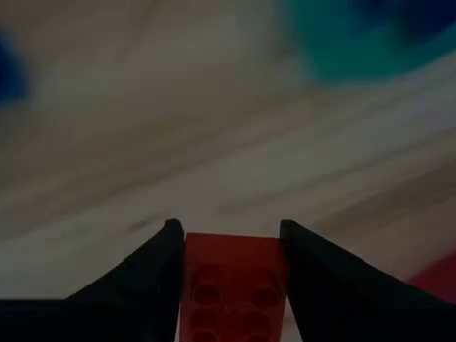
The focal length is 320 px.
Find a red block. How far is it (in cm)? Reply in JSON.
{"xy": [237, 268], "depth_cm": 8.7}
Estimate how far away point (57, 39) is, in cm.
19.0
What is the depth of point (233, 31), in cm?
20.8
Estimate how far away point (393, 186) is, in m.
0.239
